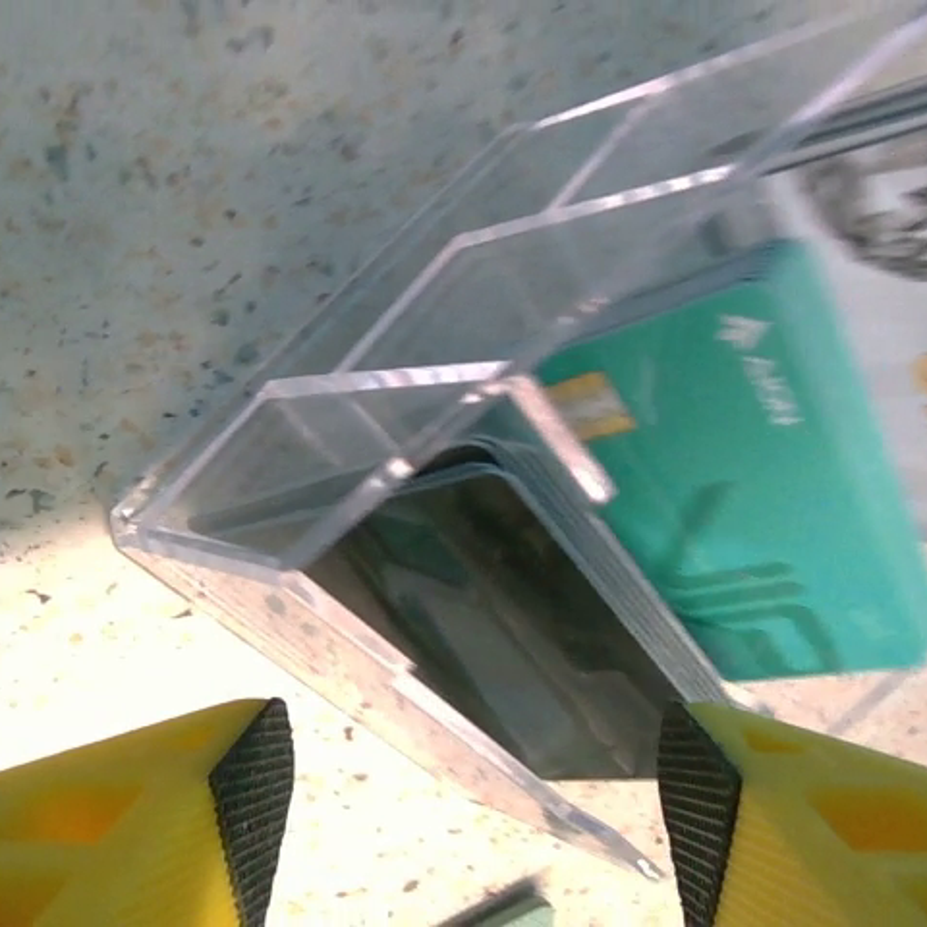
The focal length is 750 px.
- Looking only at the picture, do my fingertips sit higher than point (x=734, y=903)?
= yes
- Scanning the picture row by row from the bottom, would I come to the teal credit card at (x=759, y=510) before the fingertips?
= no
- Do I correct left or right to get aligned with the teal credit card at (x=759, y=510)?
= right
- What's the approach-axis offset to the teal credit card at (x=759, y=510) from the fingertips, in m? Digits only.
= 0.025
